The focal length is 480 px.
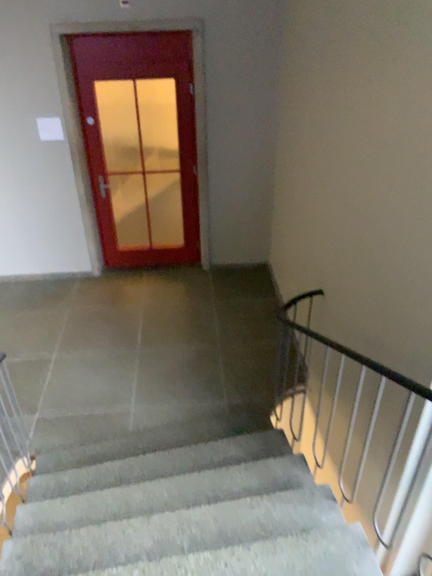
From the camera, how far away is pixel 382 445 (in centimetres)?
245

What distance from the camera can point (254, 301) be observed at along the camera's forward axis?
489cm

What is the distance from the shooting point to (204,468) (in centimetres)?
285

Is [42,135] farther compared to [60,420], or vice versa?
[42,135]

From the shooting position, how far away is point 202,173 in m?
4.89

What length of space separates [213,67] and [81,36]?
1172 mm

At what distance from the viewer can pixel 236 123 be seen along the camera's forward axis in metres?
4.62

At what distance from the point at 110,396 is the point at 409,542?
8.54ft

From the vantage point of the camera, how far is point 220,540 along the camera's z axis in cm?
217

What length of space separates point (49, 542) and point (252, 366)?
7.20ft

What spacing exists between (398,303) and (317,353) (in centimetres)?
126

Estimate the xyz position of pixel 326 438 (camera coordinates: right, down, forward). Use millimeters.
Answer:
(760, 1073, 3305)

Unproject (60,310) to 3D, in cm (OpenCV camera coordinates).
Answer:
(-153, 28, 479)

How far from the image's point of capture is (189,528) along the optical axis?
2.28 meters

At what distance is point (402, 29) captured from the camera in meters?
2.01

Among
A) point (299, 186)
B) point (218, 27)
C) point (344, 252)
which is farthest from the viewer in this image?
point (218, 27)

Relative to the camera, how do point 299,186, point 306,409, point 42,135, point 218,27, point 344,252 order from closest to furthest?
1. point 344,252
2. point 306,409
3. point 299,186
4. point 218,27
5. point 42,135

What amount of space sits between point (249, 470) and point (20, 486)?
1.24 m

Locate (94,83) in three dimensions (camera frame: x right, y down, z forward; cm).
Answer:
(-113, -185, 452)

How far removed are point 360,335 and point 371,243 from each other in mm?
546

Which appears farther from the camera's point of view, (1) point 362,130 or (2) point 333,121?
(2) point 333,121

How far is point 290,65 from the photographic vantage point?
3.91 m

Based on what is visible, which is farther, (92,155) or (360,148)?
(92,155)
